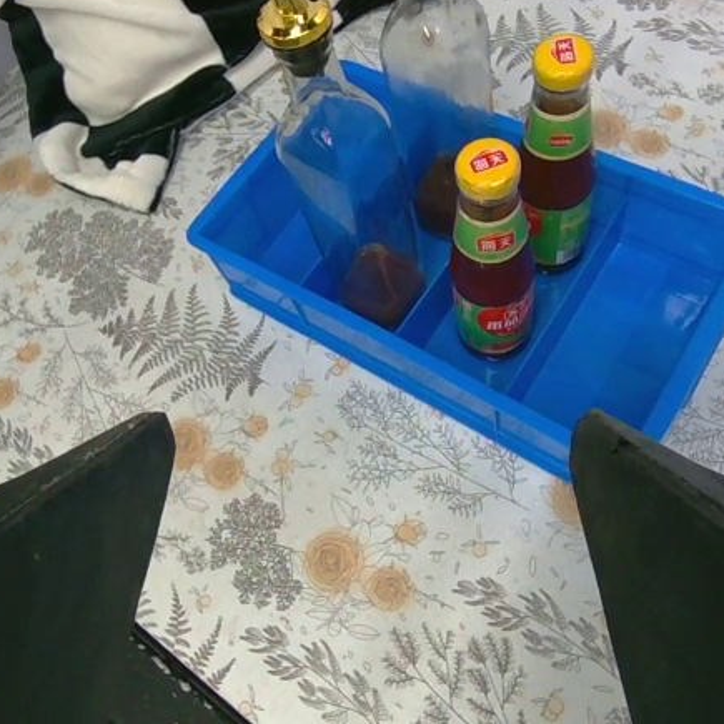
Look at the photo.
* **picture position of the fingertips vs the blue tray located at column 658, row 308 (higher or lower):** lower
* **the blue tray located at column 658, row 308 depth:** 517 mm
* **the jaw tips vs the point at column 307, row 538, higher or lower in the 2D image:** higher
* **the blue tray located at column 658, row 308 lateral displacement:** right 207 mm
